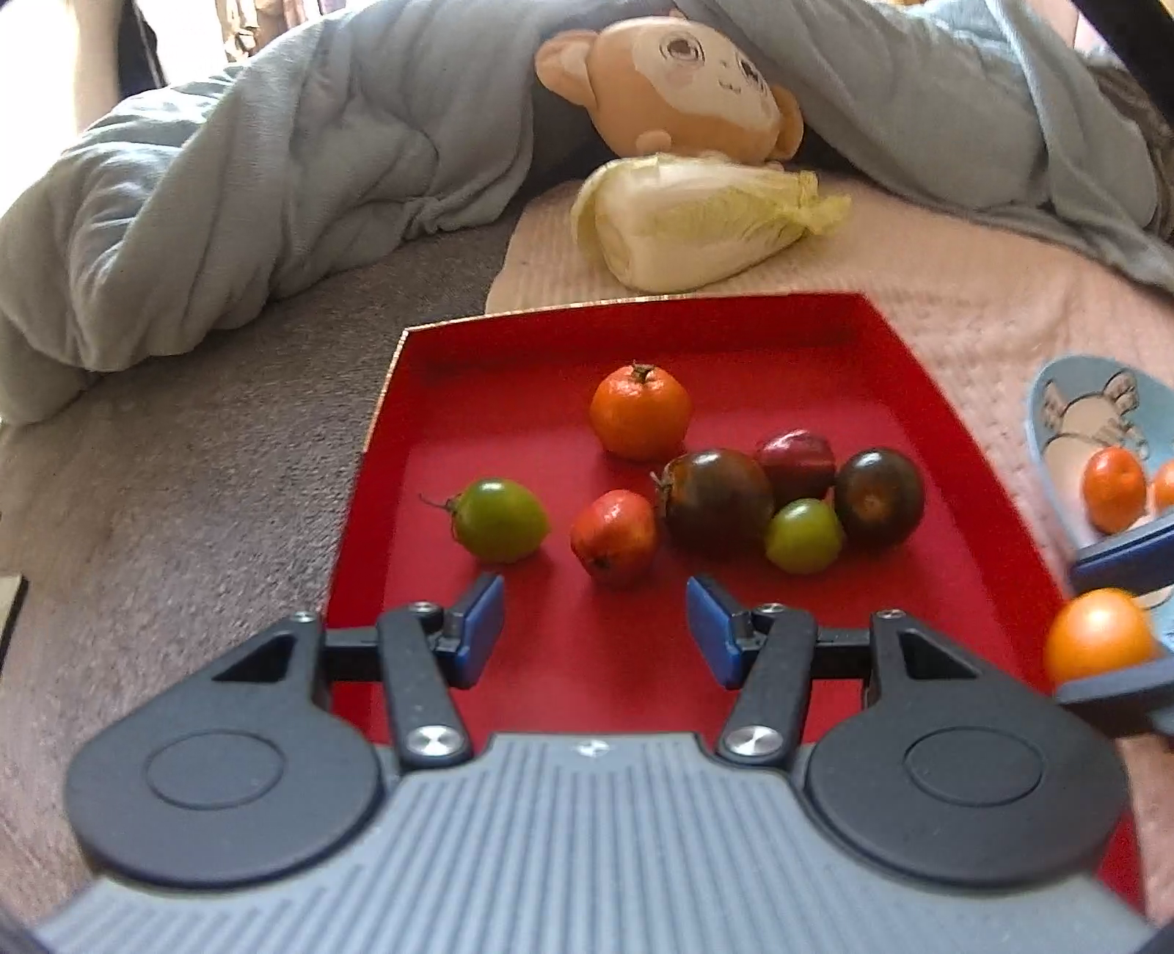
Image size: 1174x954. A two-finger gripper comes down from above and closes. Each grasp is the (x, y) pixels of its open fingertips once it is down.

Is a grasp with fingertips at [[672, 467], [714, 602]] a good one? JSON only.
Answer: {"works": true}

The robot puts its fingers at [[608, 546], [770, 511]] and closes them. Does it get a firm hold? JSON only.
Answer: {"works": false, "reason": "too_narrow"}

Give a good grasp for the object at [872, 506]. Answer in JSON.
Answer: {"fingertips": [[742, 432], [790, 623]]}

